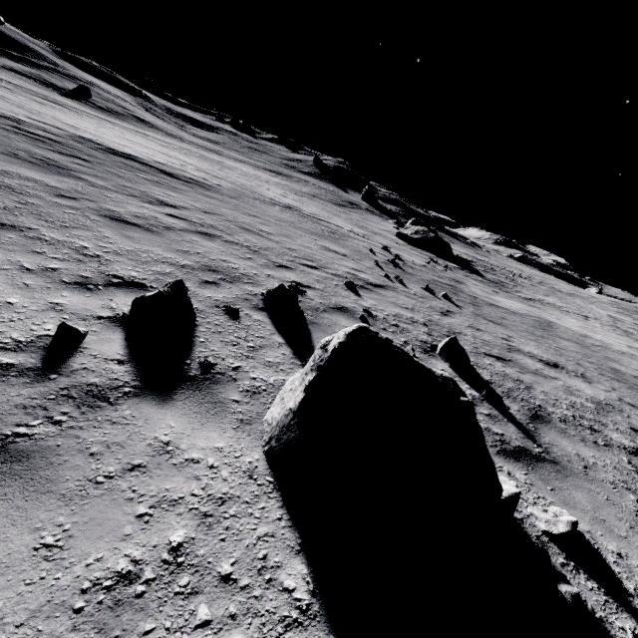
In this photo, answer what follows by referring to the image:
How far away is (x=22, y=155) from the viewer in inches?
328

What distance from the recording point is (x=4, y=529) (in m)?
1.67

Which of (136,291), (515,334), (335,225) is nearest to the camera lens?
(136,291)

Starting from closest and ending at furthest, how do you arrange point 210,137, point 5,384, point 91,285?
1. point 5,384
2. point 91,285
3. point 210,137

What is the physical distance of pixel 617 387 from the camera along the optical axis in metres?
9.58

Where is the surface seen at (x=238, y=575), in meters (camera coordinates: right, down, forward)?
(-0.47, 1.51, 1.88)

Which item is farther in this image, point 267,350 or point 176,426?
point 267,350

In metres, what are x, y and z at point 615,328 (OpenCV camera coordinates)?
(23.39, 0.75, 25.16)

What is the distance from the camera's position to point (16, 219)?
4938mm

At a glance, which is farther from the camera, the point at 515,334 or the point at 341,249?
the point at 341,249

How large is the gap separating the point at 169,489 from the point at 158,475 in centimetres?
15

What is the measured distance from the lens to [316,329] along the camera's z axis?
216 inches

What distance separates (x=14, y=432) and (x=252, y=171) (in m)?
42.0

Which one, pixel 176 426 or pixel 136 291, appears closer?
pixel 176 426

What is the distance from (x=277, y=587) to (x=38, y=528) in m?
1.37

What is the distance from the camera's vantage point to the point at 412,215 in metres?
70.9

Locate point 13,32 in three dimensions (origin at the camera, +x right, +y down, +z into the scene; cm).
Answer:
(-5163, -4843, 5391)

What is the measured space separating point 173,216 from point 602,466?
10.2 meters

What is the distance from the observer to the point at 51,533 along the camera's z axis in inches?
68.0

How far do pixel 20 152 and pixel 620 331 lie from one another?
35.4 m

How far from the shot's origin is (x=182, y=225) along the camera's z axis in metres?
8.03

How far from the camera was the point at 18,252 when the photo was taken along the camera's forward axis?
412 cm

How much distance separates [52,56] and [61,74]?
20218 mm
